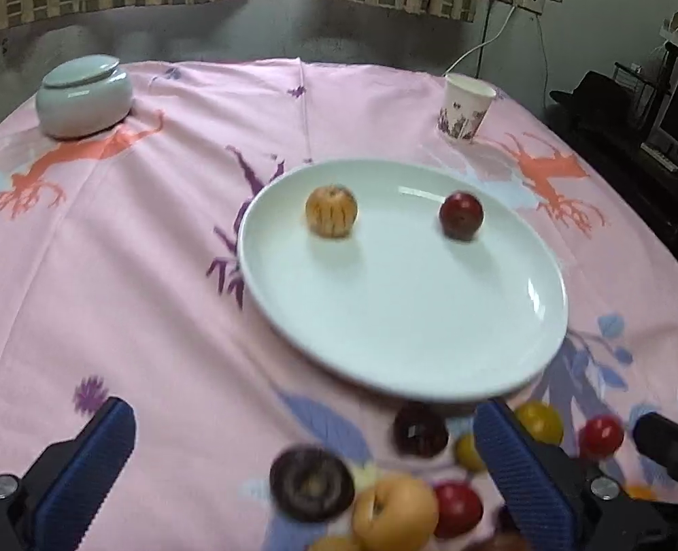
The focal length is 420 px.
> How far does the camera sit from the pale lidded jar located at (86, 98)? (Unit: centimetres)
Roughly 41.0 centimetres.
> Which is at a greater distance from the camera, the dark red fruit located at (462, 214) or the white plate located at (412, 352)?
The dark red fruit is deeper.
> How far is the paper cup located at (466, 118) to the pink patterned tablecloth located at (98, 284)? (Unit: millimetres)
I get 467 millimetres.
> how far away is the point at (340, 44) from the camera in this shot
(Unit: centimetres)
It's about 108.3 centimetres away.
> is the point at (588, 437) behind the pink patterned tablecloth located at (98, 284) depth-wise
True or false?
false
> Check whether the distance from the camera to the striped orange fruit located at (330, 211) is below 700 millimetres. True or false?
true
